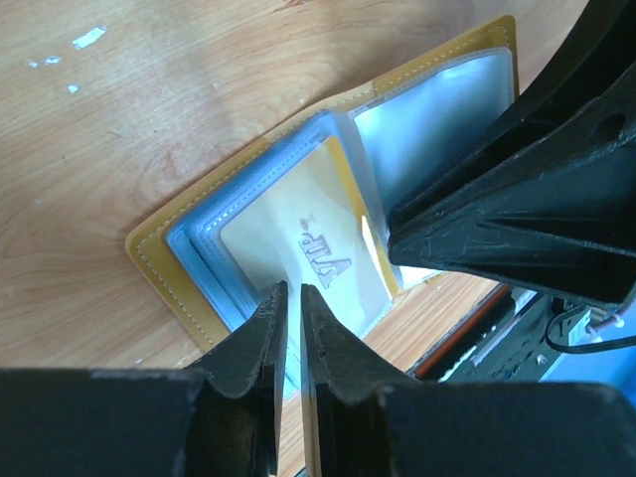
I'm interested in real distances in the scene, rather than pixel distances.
| straight-line distance pixel column 42, row 243 to pixel column 368, row 155 | 0.11 m. |
| depth to pixel column 42, row 243 | 0.11 m. |
| depth reading for pixel column 607, row 25 | 0.13 m. |
| pixel column 300, row 292 depth estimate | 0.14 m. |
| measured depth of pixel column 556, row 289 | 0.15 m. |
| pixel column 368, row 155 behind pixel column 66, row 238 (depth) | 0.04 m. |
